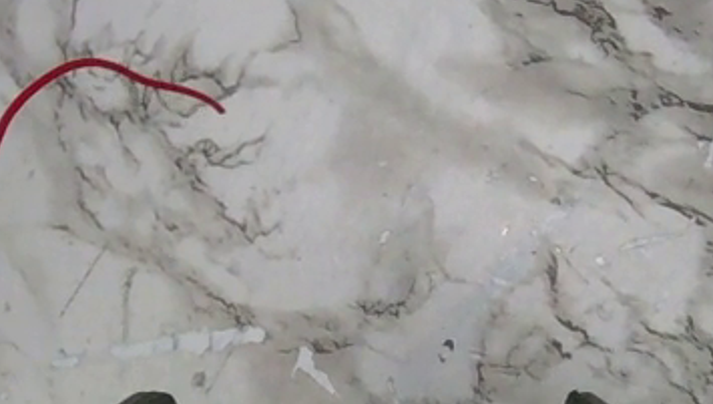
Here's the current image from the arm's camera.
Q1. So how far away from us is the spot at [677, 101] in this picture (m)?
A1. Maybe 0.233m.

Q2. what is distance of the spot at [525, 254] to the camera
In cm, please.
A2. It's roughly 23.9cm from the lens.

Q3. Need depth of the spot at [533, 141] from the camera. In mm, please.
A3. About 248mm.

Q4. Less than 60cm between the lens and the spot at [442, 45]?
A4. Yes

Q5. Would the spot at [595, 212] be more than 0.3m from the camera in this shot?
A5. No

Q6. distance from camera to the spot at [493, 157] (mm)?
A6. Somewhere near 252mm.

